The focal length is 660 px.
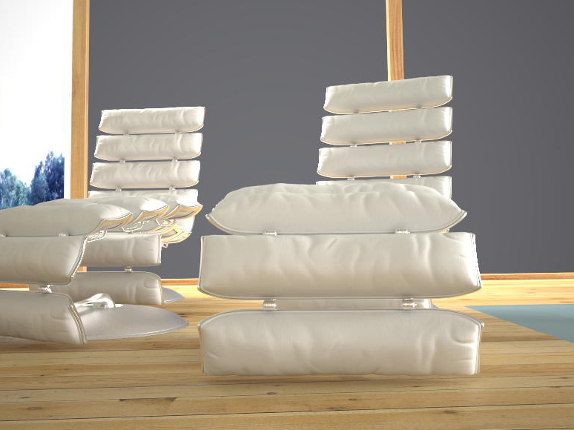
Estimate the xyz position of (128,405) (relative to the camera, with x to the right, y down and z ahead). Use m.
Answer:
(-0.28, 0.34, 1.19)

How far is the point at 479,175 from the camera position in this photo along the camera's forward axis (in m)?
3.97

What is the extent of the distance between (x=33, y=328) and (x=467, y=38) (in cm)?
317

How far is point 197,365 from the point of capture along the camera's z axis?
154cm

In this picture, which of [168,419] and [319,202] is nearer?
[168,419]

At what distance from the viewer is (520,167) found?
3.99m

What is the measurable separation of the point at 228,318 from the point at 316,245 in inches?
9.1

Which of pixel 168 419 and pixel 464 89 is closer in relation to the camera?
pixel 168 419

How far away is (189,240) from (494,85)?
2062 mm

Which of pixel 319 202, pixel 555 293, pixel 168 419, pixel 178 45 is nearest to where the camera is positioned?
pixel 168 419

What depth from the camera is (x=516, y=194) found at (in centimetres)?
398

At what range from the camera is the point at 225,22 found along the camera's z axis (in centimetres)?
387

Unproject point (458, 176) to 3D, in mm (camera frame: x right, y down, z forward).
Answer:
(1030, -235, 3959)

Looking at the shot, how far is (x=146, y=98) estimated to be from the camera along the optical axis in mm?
3826

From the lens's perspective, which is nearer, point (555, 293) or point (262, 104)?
point (555, 293)

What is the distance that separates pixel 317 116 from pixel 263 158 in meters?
0.41

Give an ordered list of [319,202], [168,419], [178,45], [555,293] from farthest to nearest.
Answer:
1. [178,45]
2. [555,293]
3. [319,202]
4. [168,419]

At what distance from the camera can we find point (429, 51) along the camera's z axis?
397 cm

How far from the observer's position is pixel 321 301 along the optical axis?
7.03 feet

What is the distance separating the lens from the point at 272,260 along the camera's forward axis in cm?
131

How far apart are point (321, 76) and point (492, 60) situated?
106 cm

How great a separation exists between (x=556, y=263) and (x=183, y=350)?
2944 mm

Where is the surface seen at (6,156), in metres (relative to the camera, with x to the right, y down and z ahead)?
(-11.02, -2.28, 25.52)
